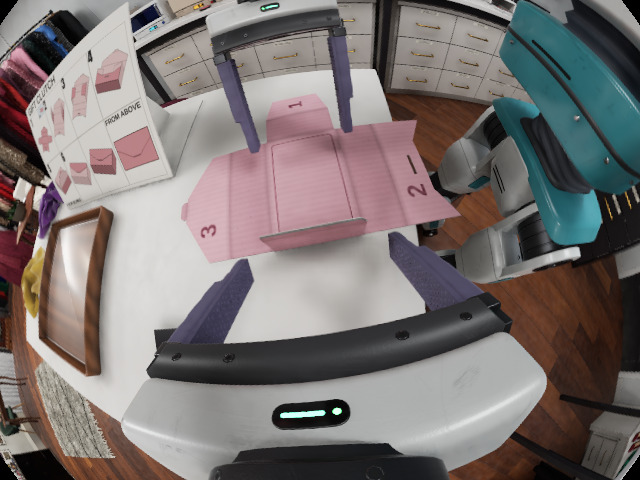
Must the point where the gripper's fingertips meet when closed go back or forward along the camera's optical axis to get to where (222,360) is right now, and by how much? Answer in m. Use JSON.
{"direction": "back", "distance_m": 0.140}

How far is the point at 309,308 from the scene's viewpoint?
23.6 centimetres

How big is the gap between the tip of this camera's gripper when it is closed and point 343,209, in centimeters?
8.1

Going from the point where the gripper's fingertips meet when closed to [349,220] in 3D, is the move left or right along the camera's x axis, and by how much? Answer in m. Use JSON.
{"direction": "right", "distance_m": 0.021}

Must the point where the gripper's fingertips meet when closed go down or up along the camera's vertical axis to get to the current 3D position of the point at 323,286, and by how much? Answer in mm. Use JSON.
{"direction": "down", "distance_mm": 33}

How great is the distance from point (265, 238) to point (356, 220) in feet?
0.221

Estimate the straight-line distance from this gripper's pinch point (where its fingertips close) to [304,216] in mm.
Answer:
75

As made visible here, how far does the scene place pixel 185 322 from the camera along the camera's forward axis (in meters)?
0.112

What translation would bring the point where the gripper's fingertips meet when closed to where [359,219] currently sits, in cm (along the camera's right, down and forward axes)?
(2.9, -3.1, -4.7)

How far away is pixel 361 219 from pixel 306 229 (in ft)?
0.129

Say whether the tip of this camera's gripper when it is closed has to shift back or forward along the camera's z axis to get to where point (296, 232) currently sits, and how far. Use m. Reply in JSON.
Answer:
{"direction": "back", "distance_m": 0.039}

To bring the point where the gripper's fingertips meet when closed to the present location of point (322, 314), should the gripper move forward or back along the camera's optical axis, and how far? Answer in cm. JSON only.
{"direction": "forward", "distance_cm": 2.5}

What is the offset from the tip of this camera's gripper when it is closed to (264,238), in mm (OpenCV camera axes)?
(-40, -17, -41)

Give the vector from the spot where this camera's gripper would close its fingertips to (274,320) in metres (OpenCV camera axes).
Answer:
(-0.048, 0.070, 0.027)

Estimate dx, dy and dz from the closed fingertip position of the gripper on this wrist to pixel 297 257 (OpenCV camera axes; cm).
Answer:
(-2.4, 0.3, 4.6)

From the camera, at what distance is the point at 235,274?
0.172 m

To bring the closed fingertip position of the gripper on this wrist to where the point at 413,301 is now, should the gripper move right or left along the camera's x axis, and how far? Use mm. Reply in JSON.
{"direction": "right", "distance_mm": 100}

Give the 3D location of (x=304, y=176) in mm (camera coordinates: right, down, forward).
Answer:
(-19, -79, 283)

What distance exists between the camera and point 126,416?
0.127 feet
